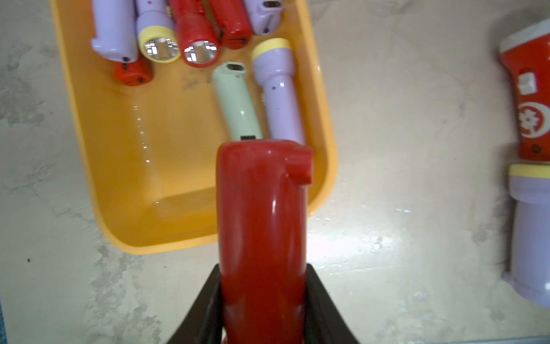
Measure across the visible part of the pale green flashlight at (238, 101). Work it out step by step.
Physical size: about 3.5 cm
Edge pixels: (220, 106), (251, 98)
Size in the image = sqrt((251 - 220)^2 + (106 - 98)^2) = 32 px
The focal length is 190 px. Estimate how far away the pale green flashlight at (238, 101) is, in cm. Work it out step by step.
Distance = focal length * physical size / size in the image = 190 * 3.5 / 32 = 20.8 cm
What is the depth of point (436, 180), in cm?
21.3
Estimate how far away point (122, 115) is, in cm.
25.0
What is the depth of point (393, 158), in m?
0.22
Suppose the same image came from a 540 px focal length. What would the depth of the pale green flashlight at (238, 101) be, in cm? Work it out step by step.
Distance = focal length * physical size / size in the image = 540 * 3.5 / 32 = 59.1 cm
